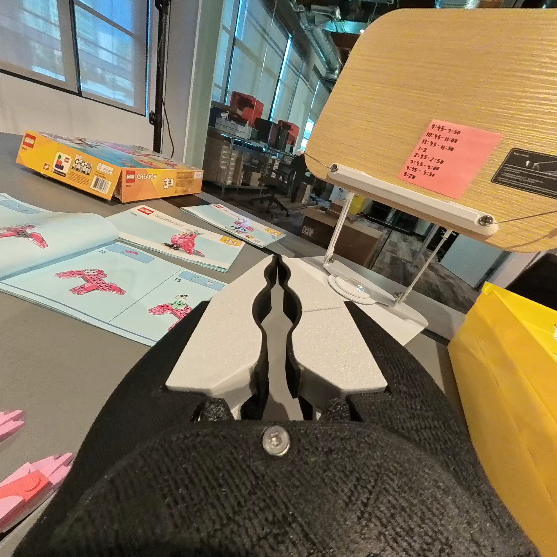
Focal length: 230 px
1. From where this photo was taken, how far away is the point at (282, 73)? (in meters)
4.751
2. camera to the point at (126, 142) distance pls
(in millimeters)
2827
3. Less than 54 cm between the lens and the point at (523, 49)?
Yep
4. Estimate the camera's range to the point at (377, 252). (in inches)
118.2
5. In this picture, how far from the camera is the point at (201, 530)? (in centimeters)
3.9
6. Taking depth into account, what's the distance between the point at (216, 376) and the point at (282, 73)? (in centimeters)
628.8
